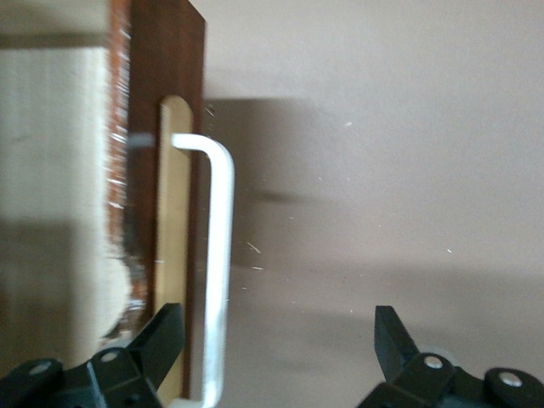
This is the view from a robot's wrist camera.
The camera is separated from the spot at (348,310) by 12.4 in.
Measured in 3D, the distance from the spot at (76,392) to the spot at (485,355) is 12.4 in.
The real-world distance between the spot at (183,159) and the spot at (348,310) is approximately 8.6 in.
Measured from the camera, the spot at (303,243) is 12.6 in away.
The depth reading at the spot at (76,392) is 4.1 in.
